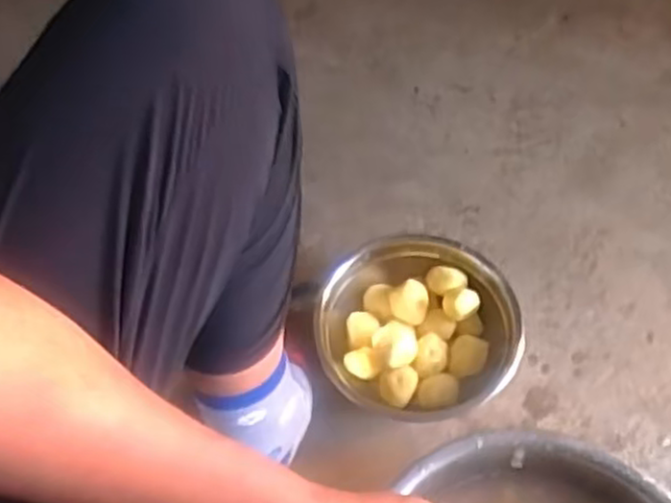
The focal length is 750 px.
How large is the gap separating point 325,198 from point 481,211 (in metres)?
0.178

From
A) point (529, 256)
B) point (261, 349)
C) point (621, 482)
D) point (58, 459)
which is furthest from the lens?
point (529, 256)

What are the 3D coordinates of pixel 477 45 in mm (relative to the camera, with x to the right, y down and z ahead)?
(184, -267, 973)

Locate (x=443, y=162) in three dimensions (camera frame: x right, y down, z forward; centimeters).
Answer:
(12.6, -10.4, 87.6)

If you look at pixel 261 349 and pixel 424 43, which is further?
pixel 424 43

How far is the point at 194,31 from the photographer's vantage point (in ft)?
1.232

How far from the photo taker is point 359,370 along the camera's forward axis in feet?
2.434

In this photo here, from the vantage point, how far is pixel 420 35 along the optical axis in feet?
3.249

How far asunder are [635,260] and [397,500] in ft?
1.773

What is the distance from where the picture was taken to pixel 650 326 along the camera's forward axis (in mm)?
761

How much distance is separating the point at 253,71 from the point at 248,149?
4.3 cm

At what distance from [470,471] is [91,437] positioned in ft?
1.398

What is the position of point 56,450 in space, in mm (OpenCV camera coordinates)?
(-121, 86, 320)

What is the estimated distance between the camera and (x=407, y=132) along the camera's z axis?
0.899m

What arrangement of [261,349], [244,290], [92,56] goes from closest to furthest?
[92,56]
[244,290]
[261,349]

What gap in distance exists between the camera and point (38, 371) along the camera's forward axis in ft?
1.083

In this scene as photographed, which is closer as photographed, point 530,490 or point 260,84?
point 260,84

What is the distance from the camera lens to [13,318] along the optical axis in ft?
1.102

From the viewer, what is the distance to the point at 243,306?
0.482 m

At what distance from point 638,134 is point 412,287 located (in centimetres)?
35.6

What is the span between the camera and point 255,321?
500 mm

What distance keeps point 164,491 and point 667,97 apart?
0.800m

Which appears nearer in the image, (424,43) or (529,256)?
(529,256)
